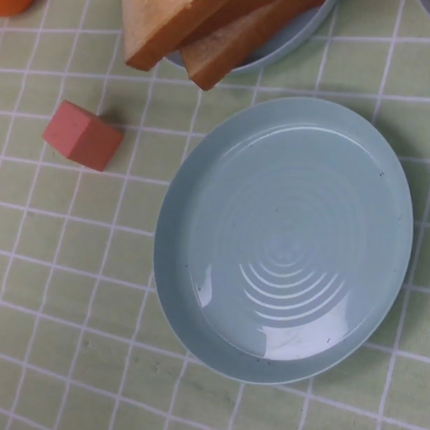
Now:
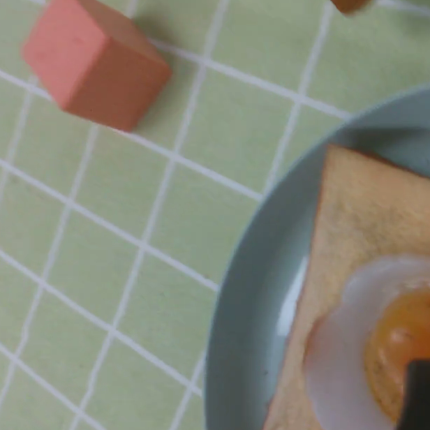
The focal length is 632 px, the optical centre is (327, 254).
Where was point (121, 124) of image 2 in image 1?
[97, 166]
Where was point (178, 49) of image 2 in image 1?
[126, 125]
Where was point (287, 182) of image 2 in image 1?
[186, 168]
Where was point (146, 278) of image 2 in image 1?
[118, 245]
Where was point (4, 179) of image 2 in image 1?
[24, 216]
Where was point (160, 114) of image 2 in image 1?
[118, 159]
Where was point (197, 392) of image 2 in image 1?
[153, 295]
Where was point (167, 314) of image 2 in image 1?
[132, 260]
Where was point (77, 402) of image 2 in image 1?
[83, 325]
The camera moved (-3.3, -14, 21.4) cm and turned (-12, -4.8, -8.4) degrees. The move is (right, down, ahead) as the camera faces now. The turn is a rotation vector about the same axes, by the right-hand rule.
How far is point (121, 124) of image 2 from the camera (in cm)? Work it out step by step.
In image 1: (97, 166)
Lens distortion: small
With the camera's turn undone = (97, 166) rotated by (12, 4.8, 8.4) degrees = (169, -1)
Parallax in y = -1 - 124 = -125 px
Pixels from centre = -1 - 254 = -255 px
Depth = (focal length · move down - pixels from centre · move ahead) / parallax = (632 · (-14) - (-255) · 21.4) / (-125) = (-8848 - (-5457)) / (-125) = -3391 / (-125) = 27.1 cm
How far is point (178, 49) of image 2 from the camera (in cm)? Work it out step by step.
In image 1: (126, 125)
Lens distortion: small
With the camera's turn undone = (126, 125) rotated by (12, 4.8, 8.4) degrees = (202, -43)
Parallax in y = -43 - 49 = -92 px
Pixels from centre = -43 - 254 = -297 px
Depth = (focal length · move down - pixels from centre · move ahead) / parallax = (632 · (-14) - (-297) · 21.4) / (-92) = (-8848 - (-6355.8)) / (-92) = -2492.2 / (-92) = 27.1 cm
